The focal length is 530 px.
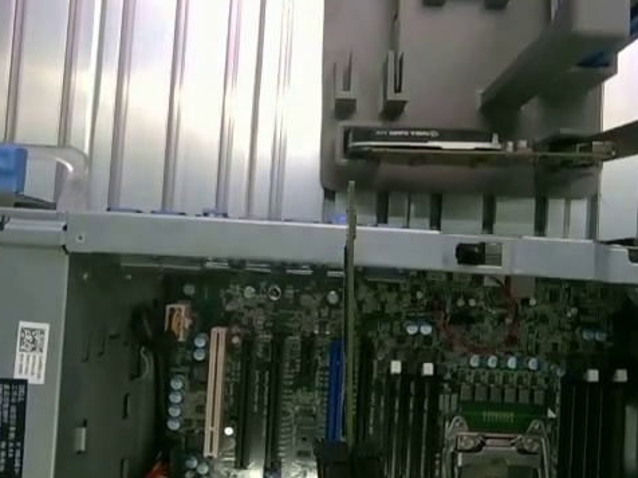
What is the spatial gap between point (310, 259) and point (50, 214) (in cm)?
11.1

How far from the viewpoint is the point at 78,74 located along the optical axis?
0.395 metres

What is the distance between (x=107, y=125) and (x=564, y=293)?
1.159 feet

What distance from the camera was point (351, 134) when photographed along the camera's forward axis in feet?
1.057

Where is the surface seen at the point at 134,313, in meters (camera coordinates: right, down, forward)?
(-0.108, 0.044, 0.309)

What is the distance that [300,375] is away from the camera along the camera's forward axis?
0.362 metres

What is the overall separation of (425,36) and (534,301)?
20.8 cm

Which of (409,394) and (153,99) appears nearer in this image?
(409,394)

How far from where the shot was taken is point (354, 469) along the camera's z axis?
12.7cm

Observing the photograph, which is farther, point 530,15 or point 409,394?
point 530,15

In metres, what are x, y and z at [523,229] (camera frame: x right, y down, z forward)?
(0.153, -0.007, 0.394)

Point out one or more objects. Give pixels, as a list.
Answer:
- ram (351, 338)

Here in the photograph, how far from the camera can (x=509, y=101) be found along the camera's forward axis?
1.229ft

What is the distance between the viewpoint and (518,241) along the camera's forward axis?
22.2cm

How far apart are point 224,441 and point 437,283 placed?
18.4 centimetres

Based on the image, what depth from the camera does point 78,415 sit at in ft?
0.785

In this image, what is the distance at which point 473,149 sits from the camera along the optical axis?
315mm

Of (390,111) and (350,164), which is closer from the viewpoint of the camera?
(350,164)
